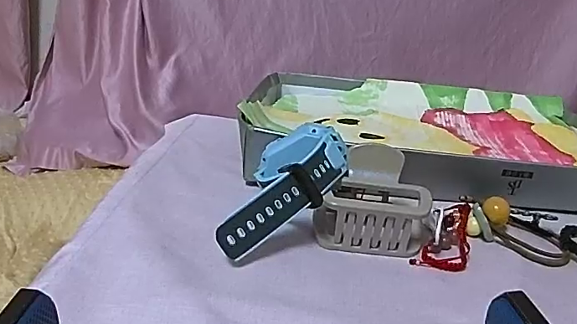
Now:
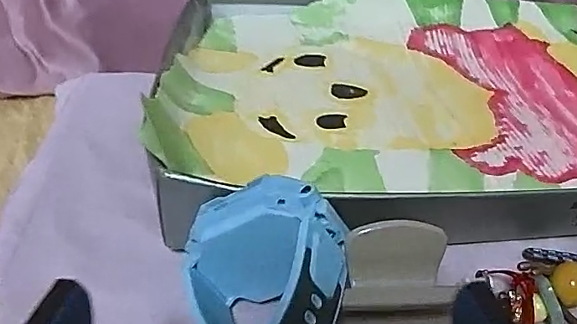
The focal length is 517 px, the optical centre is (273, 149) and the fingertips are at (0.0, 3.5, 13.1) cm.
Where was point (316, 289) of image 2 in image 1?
[327, 160]
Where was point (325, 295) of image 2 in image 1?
[332, 165]
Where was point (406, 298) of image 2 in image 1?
[379, 183]
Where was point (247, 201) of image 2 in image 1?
[294, 135]
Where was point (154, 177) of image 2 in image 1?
[243, 131]
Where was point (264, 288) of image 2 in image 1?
[299, 158]
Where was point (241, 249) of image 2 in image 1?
[290, 158]
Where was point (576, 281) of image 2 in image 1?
[499, 206]
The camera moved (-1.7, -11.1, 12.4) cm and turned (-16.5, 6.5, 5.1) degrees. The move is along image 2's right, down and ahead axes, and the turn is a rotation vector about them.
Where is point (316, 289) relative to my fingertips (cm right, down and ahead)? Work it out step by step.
Match in image 1: (327, 160)
Lens distortion: small
Without the rotation = (327, 160) rotated by (16.5, -6.5, -5.1) degrees = (263, 6)
Disparity in y = 6 - 289 = -283 px
Pixels from centre = 6 - 149 = -143 px
Depth = (focal length * move down - pixels from centre * move ahead) / disparity = (517 * (-11.1) - (-143) * 12.4) / (-283) = (-5738.7 - (-1773.2)) / (-283) = -3965.5 / (-283) = 14.0 cm
Right of the camera = (x - centre x) * depth / focal length = (316 - 273) * 14.0 / 517 = 1.2 cm
Down from the camera = (y - centre y) * depth / focal length = (289 - 149) * 14.0 / 517 = 3.8 cm
Offset = (right, down, depth) - fingertips = (1.2, 3.8, 14.0) - (0.0, 3.5, 13.1) = (1.2, 0.3, 0.9) cm
Would the fingertips close on that exact spot? maybe
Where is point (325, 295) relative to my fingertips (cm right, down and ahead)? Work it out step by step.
Match in image 1: (332, 165)
Lens distortion: small
Without the rotation = (332, 165) rotated by (16.5, -6.5, -5.1) degrees = (268, 11)
Disparity in y = 11 - 295 = -284 px
Pixels from centre = 11 - 149 = -138 px
Depth = (focal length * move down - pixels from centre * move ahead) / disparity = (517 * (-11.1) - (-138) * 12.4) / (-284) = (-5738.7 - (-1711.2)) / (-284) = -4027.5 / (-284) = 14.2 cm
Right of the camera = (x - centre x) * depth / focal length = (325 - 273) * 14.2 / 517 = 1.4 cm
Down from the camera = (y - centre y) * depth / focal length = (295 - 149) * 14.2 / 517 = 4.0 cm
Offset = (right, down, depth) - fingertips = (1.4, 4.0, 14.2) - (0.0, 3.5, 13.1) = (1.4, 0.5, 1.1) cm
Would the fingertips close on that exact spot? maybe
